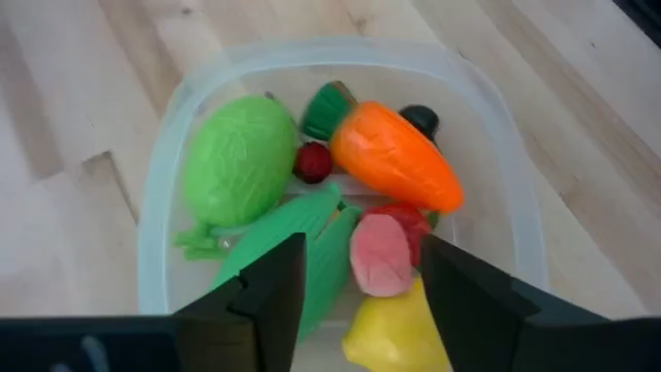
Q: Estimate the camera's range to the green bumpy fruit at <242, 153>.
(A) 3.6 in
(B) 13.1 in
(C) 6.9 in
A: C
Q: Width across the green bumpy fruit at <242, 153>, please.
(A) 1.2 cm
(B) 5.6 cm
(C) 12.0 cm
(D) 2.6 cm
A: B
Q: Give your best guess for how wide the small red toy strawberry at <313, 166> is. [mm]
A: 20 mm
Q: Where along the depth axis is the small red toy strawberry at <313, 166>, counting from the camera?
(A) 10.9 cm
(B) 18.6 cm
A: B
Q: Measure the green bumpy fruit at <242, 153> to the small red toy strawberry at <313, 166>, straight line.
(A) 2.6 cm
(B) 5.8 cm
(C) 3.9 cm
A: C
